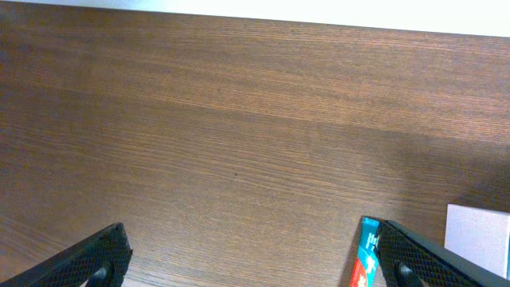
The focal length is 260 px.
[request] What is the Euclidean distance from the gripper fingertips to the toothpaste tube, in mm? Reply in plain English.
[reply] From the fingertips, the distance to the toothpaste tube comes to 291 mm.
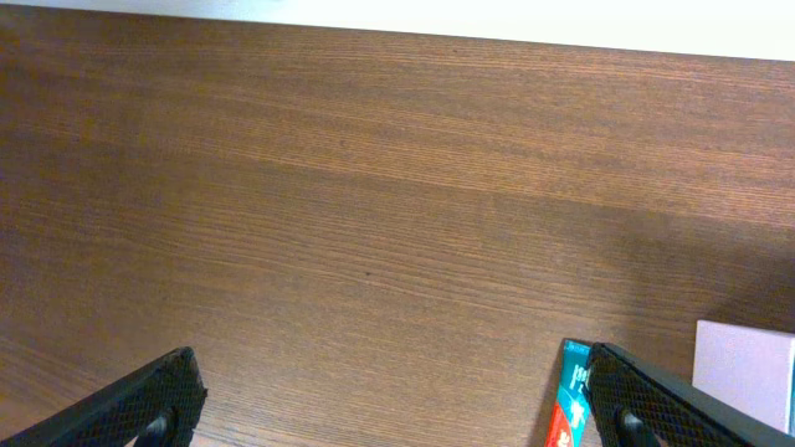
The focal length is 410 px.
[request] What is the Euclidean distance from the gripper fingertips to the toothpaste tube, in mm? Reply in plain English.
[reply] From the fingertips, the distance to the toothpaste tube comes to 293 mm.
